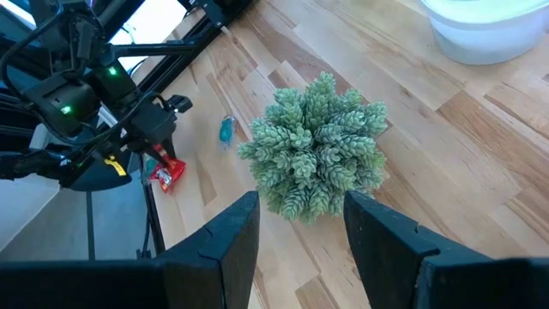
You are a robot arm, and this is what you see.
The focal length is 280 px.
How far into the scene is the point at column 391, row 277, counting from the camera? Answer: The camera is 7.1 centimeters from the point at column 391, row 277.
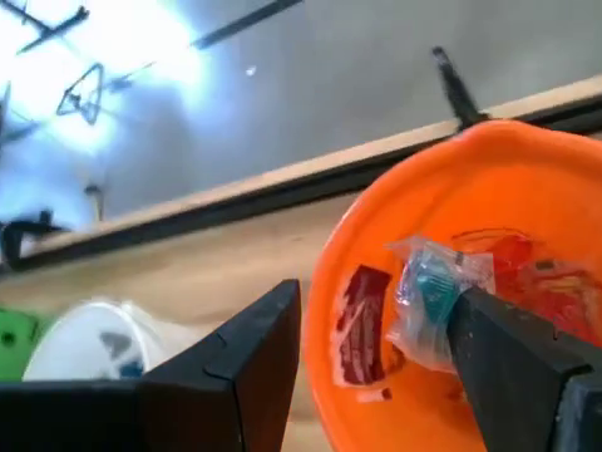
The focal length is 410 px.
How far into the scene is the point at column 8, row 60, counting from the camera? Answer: The camera is 314.8 centimeters from the point at column 8, row 60.
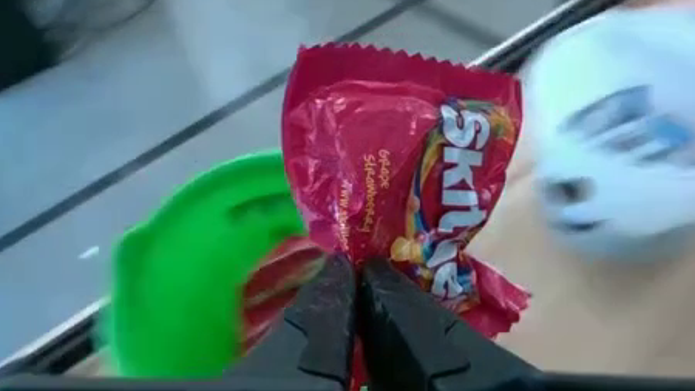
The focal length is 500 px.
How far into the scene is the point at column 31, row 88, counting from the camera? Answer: The camera is 235.8 centimeters from the point at column 31, row 88.
